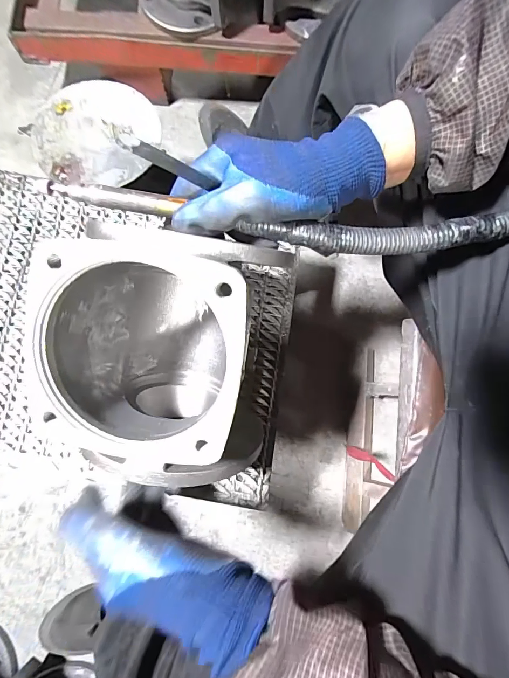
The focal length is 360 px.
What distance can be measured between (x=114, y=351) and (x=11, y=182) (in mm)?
351

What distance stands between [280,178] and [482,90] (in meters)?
0.14

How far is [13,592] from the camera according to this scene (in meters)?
0.58

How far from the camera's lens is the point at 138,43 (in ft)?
2.00

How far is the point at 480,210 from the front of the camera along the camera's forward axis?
306 mm

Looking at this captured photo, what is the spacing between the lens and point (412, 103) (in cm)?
24.0

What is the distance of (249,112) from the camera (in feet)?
2.50

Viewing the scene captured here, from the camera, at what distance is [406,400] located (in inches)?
17.24

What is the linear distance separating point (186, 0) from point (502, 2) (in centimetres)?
61.6

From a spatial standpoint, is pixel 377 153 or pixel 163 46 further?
pixel 163 46

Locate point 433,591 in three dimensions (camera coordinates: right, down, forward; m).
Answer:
(0.133, 0.187, 0.264)

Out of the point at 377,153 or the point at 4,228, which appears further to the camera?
the point at 4,228

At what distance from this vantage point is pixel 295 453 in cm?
63.4

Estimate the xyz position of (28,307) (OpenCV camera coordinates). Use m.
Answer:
(-0.300, -0.042, 0.472)

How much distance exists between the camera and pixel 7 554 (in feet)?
1.94

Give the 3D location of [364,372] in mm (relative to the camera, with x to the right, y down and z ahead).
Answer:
(201, 61, 647)

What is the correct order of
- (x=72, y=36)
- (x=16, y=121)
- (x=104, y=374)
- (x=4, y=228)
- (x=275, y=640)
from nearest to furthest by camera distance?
1. (x=275, y=640)
2. (x=104, y=374)
3. (x=4, y=228)
4. (x=72, y=36)
5. (x=16, y=121)

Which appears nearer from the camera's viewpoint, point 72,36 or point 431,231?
point 431,231

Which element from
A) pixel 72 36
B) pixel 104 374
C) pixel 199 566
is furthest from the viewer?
pixel 72 36

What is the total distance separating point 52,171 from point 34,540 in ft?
1.92

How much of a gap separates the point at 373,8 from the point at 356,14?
0.043 ft

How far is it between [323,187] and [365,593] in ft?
0.98

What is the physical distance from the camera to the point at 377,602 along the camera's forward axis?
26.3 centimetres
